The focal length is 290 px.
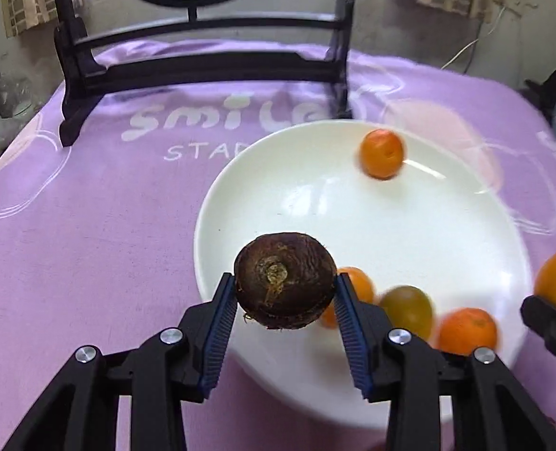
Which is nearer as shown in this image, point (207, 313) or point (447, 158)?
point (207, 313)

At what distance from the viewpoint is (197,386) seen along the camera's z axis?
0.066 m

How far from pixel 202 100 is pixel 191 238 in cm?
19.6

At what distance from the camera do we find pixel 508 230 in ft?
0.642

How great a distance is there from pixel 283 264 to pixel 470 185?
0.717ft

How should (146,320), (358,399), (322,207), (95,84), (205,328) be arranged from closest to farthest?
1. (205,328)
2. (358,399)
3. (146,320)
4. (322,207)
5. (95,84)

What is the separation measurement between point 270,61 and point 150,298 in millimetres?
283

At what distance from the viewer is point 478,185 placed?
0.225 metres

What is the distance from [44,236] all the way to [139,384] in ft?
0.769

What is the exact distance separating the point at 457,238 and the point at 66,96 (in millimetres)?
463

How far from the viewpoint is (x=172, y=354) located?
0.241ft

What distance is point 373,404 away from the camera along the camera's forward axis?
133mm

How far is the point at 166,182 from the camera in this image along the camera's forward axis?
0.811 feet

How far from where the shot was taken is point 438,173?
0.815 feet

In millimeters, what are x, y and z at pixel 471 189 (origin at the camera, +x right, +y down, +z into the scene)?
(181, -32, 230)

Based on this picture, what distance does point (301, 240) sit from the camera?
123 millimetres

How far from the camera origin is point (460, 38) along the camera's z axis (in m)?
0.731

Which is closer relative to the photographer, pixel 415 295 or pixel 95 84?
pixel 415 295

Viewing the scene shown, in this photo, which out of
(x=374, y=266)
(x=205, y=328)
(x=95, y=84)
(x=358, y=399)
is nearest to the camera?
(x=205, y=328)

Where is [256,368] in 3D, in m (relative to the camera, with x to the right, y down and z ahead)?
(-0.011, 0.072, 0.134)

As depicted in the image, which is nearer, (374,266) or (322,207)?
(374,266)

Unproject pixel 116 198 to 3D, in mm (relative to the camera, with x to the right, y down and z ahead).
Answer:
(-147, -23, 236)

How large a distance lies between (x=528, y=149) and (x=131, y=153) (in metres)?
0.518
